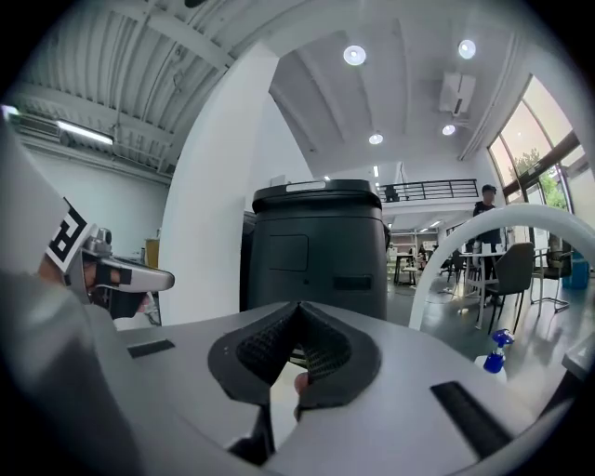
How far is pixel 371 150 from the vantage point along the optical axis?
4.864 metres

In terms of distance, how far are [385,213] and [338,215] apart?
5153 mm

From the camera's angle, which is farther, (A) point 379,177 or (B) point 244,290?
(A) point 379,177

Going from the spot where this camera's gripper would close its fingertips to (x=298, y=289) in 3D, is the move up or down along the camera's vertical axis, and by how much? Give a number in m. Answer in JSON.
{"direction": "down", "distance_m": 0.133}

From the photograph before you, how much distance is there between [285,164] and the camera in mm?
2434

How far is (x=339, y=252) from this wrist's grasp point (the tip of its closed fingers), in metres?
0.363

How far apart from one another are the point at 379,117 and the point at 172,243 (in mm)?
5951

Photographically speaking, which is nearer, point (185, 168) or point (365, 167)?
point (185, 168)

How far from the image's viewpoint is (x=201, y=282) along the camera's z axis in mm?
350

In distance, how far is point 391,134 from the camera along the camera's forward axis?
3.978 m

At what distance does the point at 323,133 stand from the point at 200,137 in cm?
574.8

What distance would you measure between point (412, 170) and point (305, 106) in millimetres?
4605

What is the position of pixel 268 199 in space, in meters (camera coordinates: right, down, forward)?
(-0.111, -0.128, 0.499)

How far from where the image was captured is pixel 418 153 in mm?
3884

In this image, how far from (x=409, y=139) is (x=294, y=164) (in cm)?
479.8

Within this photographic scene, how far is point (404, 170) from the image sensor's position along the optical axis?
4.570m

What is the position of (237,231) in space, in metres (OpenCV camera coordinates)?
(-0.220, -0.008, 0.481)

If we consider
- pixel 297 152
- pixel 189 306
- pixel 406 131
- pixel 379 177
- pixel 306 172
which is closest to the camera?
pixel 189 306

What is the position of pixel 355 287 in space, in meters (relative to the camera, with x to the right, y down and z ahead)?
(0.180, 0.170, 0.412)

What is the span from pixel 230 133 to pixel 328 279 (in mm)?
634

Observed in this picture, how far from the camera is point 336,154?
5.547m

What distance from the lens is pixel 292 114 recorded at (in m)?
3.954

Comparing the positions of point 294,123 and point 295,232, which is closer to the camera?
point 295,232

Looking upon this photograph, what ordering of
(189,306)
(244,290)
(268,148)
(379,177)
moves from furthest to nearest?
(379,177) > (268,148) > (244,290) > (189,306)

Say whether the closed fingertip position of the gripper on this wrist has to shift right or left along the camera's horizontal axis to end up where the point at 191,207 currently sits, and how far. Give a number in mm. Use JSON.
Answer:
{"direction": "left", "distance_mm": 294}

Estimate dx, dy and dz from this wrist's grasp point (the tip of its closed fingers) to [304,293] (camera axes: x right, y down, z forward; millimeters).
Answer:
(26, 143, 339)

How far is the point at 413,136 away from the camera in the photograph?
3.645m
